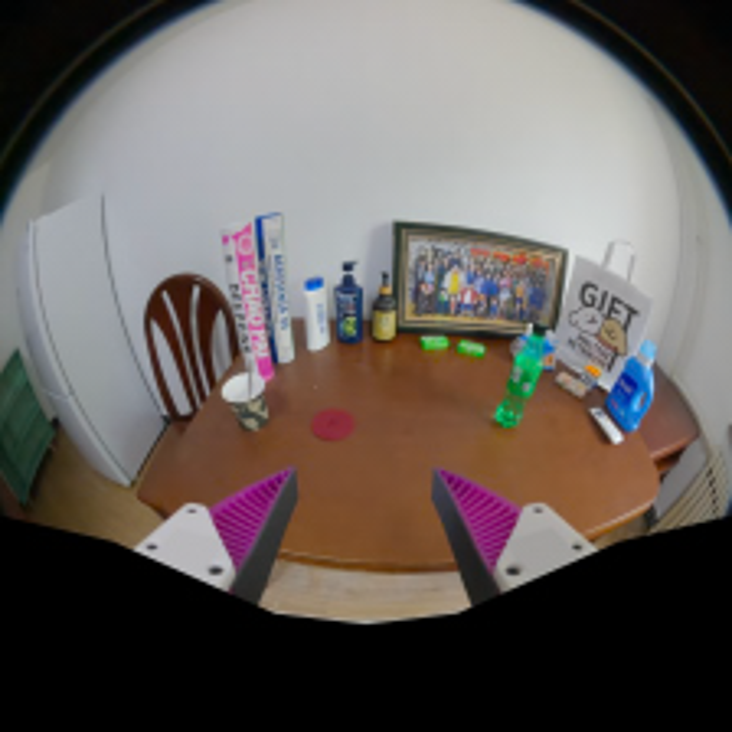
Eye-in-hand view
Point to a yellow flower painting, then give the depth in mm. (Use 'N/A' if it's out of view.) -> N/A
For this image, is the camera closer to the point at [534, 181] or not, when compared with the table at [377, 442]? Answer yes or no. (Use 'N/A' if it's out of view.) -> No.
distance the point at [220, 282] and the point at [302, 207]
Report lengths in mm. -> About 414 mm.
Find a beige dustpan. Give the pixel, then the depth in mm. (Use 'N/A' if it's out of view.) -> N/A
